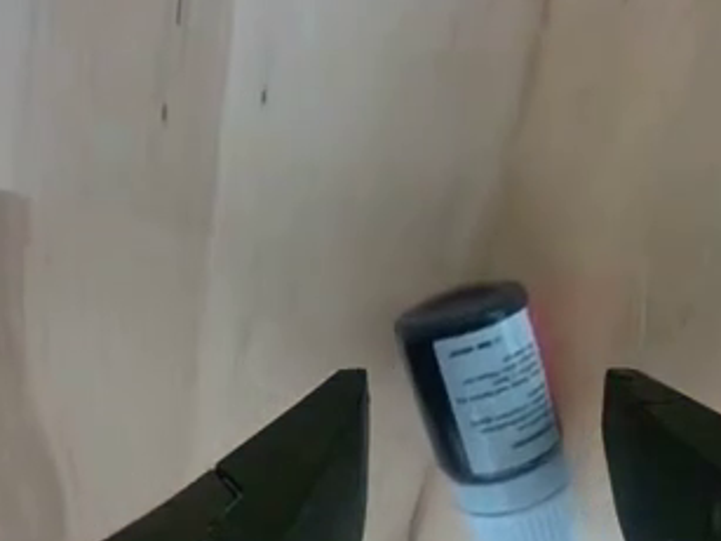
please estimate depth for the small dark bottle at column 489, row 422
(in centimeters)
around 10.0 cm
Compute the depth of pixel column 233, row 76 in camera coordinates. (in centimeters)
around 11.5 cm
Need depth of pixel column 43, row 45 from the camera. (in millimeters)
around 121 mm
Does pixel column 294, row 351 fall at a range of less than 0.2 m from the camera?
yes
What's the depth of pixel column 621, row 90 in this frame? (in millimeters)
around 102 mm
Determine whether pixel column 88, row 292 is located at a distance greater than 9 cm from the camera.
yes
